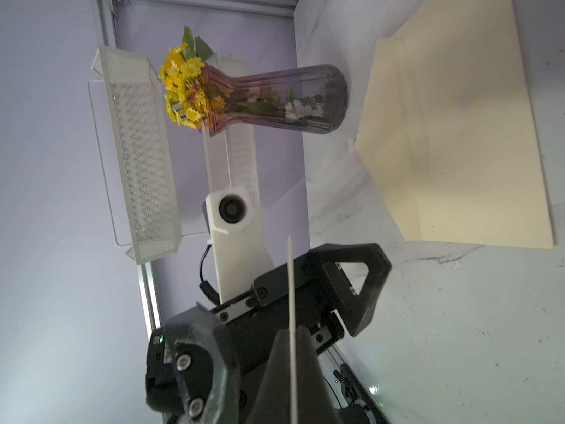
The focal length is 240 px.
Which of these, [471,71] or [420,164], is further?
[420,164]

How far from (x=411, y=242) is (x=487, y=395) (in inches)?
5.70

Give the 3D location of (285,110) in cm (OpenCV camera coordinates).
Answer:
(0.6, -14.9, 37.0)

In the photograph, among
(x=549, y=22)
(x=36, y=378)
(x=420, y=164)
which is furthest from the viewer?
(x=36, y=378)

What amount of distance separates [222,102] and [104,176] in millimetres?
351

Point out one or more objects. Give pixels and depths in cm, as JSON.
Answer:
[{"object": "letter paper", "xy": [458, 141], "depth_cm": 21.0}]

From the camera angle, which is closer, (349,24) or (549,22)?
(549,22)

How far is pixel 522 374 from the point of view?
185 mm

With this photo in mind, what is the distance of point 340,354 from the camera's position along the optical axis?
1.713 feet

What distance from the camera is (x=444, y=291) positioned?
0.806 ft

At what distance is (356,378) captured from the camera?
46.6cm

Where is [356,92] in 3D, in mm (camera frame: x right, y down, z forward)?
(112, -168, 350)

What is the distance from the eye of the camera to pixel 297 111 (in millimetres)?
367

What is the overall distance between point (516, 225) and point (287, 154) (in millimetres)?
494

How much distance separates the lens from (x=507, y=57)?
0.166 metres

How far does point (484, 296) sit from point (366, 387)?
32.0 centimetres

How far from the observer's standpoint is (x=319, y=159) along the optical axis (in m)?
0.511

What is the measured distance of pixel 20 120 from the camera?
47.4 cm
